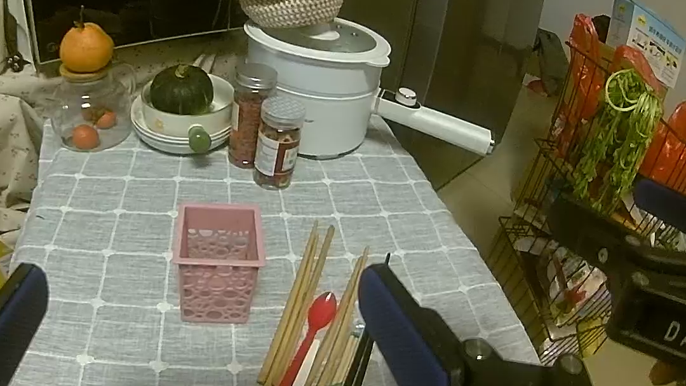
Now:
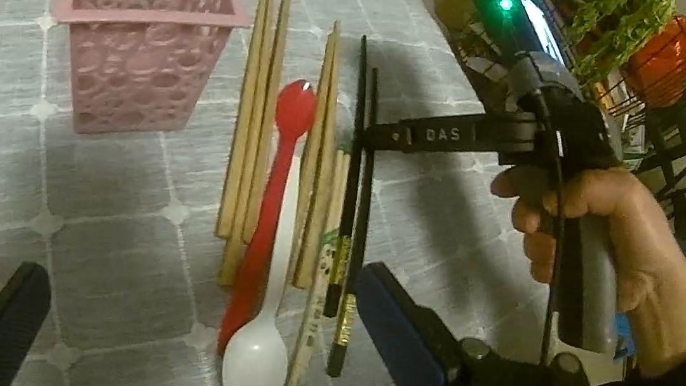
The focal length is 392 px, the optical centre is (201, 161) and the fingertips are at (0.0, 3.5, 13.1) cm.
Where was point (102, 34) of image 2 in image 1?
[194, 269]
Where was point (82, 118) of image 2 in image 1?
[186, 312]
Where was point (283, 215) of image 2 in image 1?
[300, 372]
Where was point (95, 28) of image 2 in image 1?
[190, 266]
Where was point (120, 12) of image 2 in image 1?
[203, 259]
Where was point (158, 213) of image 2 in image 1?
[224, 367]
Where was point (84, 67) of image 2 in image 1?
[187, 285]
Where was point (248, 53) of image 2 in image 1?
[295, 276]
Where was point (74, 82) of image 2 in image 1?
[181, 293]
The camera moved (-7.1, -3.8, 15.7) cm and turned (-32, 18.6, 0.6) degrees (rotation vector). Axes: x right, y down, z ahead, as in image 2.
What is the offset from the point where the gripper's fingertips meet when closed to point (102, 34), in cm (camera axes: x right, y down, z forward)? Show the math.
Match in image 1: (194, 269)
Lens distortion: too large to triangulate
Depth ≈ 14.8 cm
Right of the camera ≈ -4.0 cm
Down from the camera ≈ -5.1 cm
From the fingertips = (right, down, depth) - fingertips = (-4.0, -5.1, 14.8) - (0.0, 3.5, 13.1) = (-4.0, -8.6, 1.7) cm
Between the fingers? no
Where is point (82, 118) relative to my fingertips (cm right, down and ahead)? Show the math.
Match in image 1: (186, 312)
Lens distortion: too large to triangulate
Depth ≈ 20.5 cm
Right of the camera ≈ -6.4 cm
Down from the camera ≈ -2.3 cm
From the fingertips = (right, down, depth) - fingertips = (-6.4, -2.3, 20.5) - (0.0, 3.5, 13.1) = (-6.4, -5.8, 7.4) cm
Between the fingers? no
